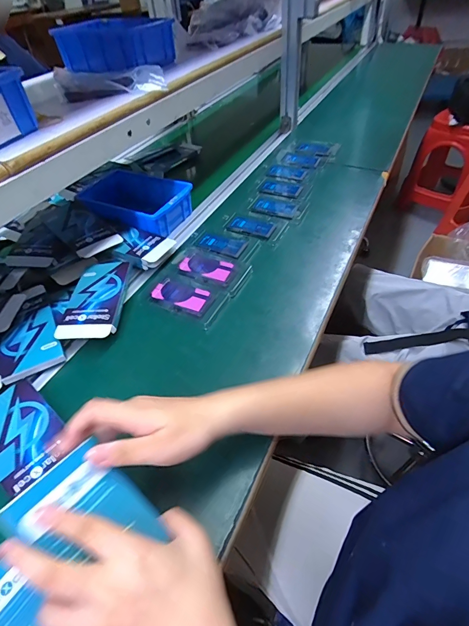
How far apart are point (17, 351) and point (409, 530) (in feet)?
1.553

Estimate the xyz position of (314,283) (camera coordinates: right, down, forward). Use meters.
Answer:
(0.127, -0.047, 0.549)

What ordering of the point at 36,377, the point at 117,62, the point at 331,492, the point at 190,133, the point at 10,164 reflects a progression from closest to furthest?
the point at 10,164 → the point at 36,377 → the point at 331,492 → the point at 117,62 → the point at 190,133

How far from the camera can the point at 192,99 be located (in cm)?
111.6

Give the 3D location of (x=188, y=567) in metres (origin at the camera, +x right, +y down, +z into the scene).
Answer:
(-0.033, 0.182, 0.247)

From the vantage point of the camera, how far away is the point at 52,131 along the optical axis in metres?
0.434

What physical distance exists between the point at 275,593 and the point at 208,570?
1.076 feet

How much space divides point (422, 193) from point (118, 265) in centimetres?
165.4

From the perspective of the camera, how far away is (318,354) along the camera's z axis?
2.216 ft

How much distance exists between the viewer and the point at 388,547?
25.9cm

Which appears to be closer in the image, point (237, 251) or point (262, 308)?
point (262, 308)

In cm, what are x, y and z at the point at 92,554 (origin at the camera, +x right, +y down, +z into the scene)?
(-10.0, 16.9, 24.2)

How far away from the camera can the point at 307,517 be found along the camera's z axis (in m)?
0.510

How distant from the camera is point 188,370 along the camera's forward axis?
1.476ft

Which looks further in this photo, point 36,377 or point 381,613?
point 36,377

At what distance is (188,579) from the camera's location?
0.784 ft

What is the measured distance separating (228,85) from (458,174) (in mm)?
1474

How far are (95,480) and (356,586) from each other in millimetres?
225

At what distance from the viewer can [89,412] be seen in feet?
0.963

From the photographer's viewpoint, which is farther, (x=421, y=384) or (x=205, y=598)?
(x=421, y=384)

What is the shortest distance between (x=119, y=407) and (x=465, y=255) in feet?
3.784

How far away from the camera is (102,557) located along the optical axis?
23.9cm

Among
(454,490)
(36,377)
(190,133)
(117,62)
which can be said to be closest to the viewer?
(454,490)
